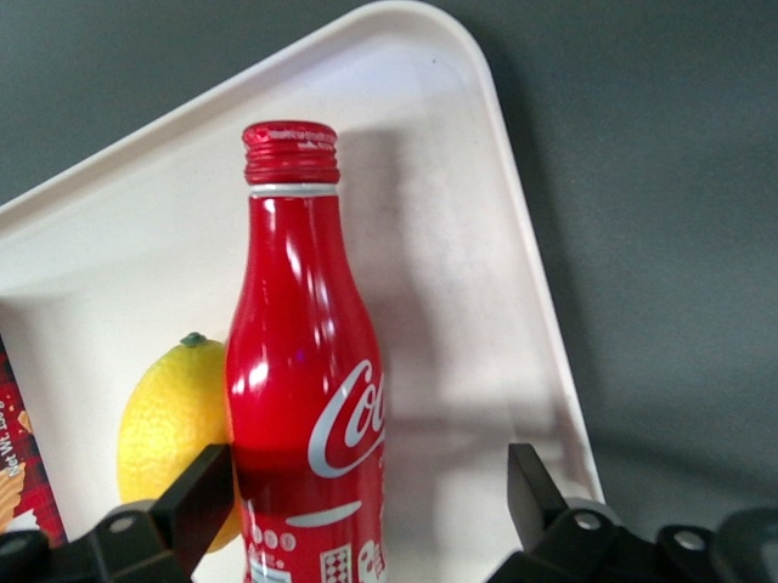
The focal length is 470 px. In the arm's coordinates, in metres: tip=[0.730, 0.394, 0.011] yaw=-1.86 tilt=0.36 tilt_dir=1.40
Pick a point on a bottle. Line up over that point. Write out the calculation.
Bottle: pixel (305, 366)
Going straight down, the gripper lands at: (365, 452)
Error right in the picture ~ -0.006 m
Error up in the picture ~ 0.037 m
Picture right, in the arm's axes = (cos(yaw), sin(yaw)) = (cos(-1.86), sin(-1.86)) = (-0.285, -0.958)
Picture up, in the arm's axes = (-sin(yaw), cos(yaw)) = (0.958, -0.285)
Move = error right * picture right + error up * picture up = -0.006 * (-0.285, -0.958) + 0.037 * (0.958, -0.285) = (0.037, -0.005) m
New position = tip + move = (0.730, 0.394) + (0.037, -0.005) = (0.767, 0.389) m
Length of the move = sqrt(0.037**2 + (-0.005)**2) = 0.037 m
Lined up before the move (within 0.02 m)? 0.037 >= 0.02, so no
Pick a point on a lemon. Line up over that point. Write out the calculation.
Lemon: pixel (164, 419)
Going straight down, the gripper lands at: (365, 452)
Error right in the picture ~ -0.056 m
Error up in the picture ~ 0.016 m
Picture right, in the arm's axes = (cos(yaw), sin(yaw)) = (cos(-1.86), sin(-1.86)) = (-0.285, -0.958)
Picture up, in the arm's axes = (-sin(yaw), cos(yaw)) = (0.958, -0.285)
Move = error right * picture right + error up * picture up = -0.056 * (-0.285, -0.958) + 0.016 * (0.958, -0.285) = (0.031, 0.049) m
New position = tip + move = (0.730, 0.394) + (0.031, 0.049) = (0.761, 0.443) m
Length of the move = sqrt(0.031**2 + 0.049**2) = 0.058 m
Lined up before the move (within 0.02 m)? 0.058 >= 0.02, so no
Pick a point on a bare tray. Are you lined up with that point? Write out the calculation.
Bare tray: pixel (462, 269)
Going straight down, the gripper lands at: (365, 452)
Error right in the picture ~ 0.026 m
Error up in the picture ~ 0.059 m
Picture right, in the arm's axes = (cos(yaw), sin(yaw)) = (cos(-1.86), sin(-1.86)) = (-0.285, -0.958)
Picture up, in the arm's axes = (-sin(yaw), cos(yaw)) = (0.958, -0.285)
Move = error right * picture right + error up * picture up = 0.026 * (-0.285, -0.958) + 0.059 * (0.958, -0.285) = (0.049, -0.042) m
New position = tip + move = (0.730, 0.394) + (0.049, -0.042) = (0.779, 0.352) m
Length of the move = sqrt(0.049**2 + (-0.042)**2) = 0.065 m
Lined up (within 0.02 m)? 0.065 >= 0.02, so no
